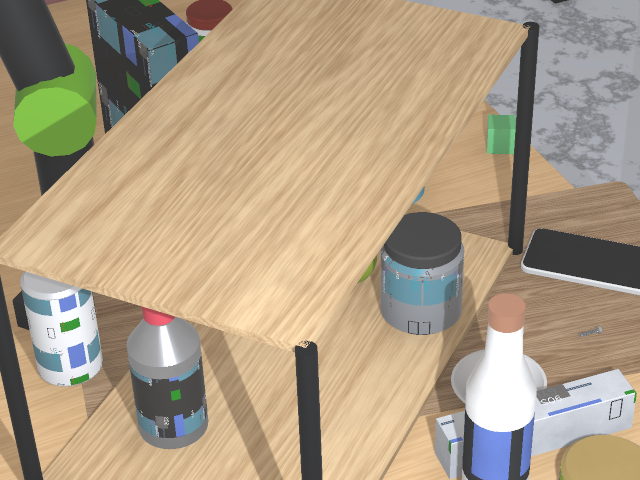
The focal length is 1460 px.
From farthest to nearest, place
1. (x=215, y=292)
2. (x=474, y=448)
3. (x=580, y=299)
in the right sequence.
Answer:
1. (x=580, y=299)
2. (x=474, y=448)
3. (x=215, y=292)

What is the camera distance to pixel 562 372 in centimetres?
145.8

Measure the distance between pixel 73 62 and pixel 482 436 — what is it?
0.60 m

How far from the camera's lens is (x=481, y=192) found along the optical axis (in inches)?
66.96

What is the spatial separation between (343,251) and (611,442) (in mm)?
347

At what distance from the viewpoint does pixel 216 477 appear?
134.9 cm

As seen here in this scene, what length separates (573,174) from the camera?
319.6cm

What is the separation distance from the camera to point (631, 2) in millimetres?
3788

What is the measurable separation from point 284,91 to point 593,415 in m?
0.42

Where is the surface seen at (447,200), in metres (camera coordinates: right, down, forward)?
(0.148, -0.046, 1.690)

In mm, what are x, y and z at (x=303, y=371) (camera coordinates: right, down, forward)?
(-12, 97, 1081)

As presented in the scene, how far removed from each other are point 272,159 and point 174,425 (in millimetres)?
276

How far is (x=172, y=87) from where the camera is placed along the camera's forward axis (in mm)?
1367

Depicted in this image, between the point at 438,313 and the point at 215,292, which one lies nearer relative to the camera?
the point at 215,292

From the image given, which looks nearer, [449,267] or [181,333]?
[181,333]

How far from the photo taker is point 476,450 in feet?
4.15

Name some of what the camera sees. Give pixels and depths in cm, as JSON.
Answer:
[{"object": "can", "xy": [62, 330], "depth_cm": 141.1}, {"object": "bottle", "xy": [167, 380], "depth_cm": 132.4}]

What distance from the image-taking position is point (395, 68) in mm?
1383
